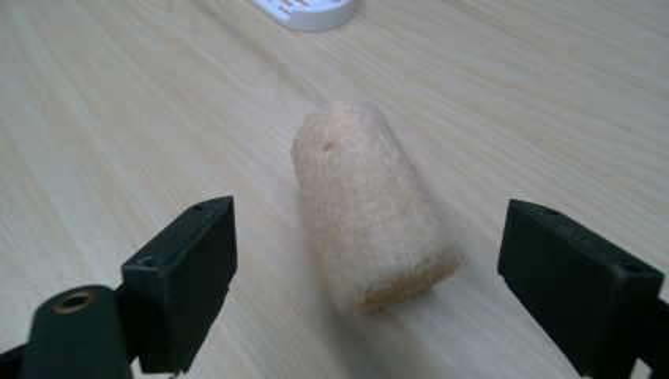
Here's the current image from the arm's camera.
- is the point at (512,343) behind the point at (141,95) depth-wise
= no
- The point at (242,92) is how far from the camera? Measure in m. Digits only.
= 0.216
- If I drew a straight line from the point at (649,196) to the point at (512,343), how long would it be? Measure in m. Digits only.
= 0.118
